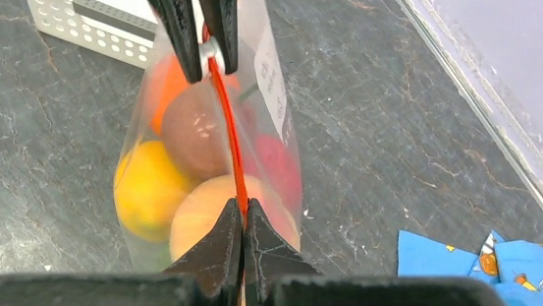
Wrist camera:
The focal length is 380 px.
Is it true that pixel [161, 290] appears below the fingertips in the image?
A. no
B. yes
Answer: B
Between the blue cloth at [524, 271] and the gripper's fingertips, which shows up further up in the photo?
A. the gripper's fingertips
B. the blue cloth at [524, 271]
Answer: A
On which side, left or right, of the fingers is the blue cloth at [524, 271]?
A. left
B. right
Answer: B
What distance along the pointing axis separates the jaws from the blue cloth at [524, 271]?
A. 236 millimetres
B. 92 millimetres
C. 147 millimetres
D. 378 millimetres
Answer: B
